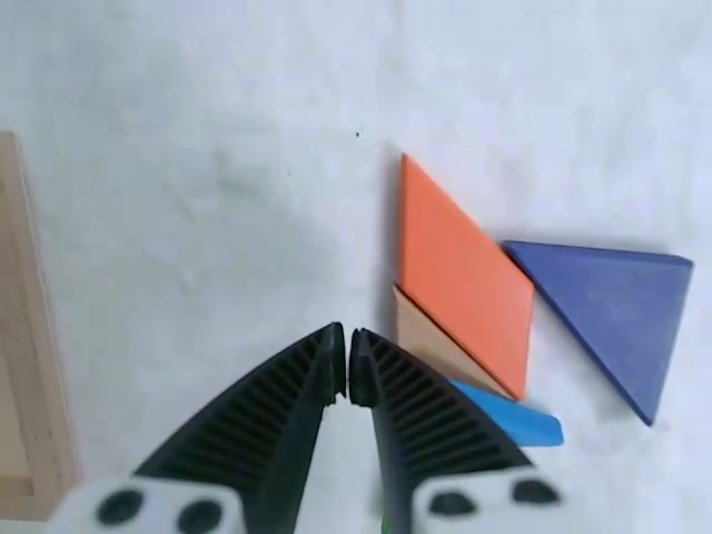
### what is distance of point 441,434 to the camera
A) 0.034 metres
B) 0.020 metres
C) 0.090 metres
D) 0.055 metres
C)

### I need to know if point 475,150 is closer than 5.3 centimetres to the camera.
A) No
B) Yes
A)

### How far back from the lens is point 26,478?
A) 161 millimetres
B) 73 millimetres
A)

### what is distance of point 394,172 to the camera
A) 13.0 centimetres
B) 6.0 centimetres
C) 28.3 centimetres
A)

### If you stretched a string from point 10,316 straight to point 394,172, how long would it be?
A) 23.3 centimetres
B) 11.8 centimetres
B)

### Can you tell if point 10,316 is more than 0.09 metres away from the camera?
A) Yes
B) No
A)

